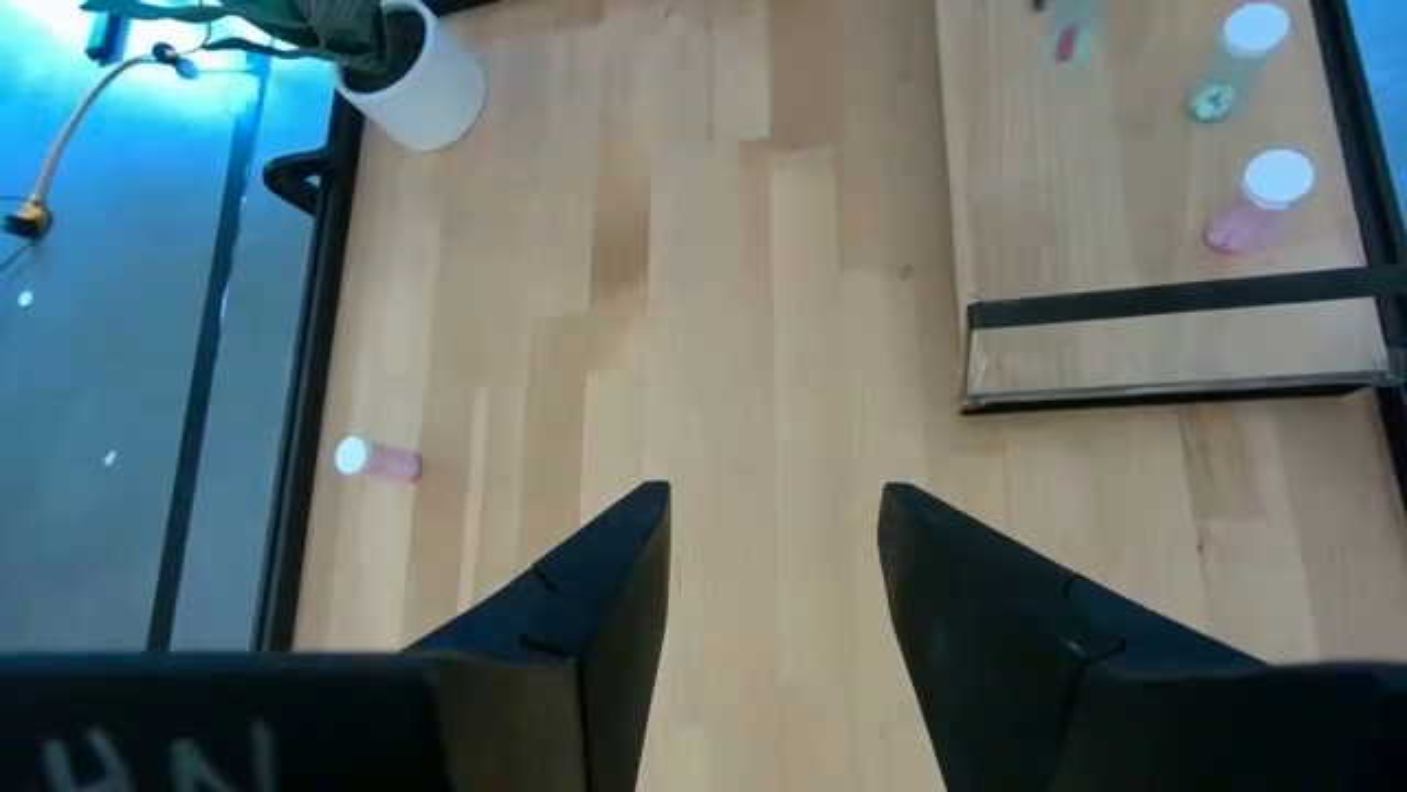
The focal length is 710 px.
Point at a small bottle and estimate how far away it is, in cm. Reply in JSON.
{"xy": [1278, 183], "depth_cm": 32.0}
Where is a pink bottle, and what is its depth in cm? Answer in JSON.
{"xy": [368, 458], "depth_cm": 49.5}
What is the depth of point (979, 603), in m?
0.08
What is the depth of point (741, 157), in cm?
53.3
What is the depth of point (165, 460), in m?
1.77
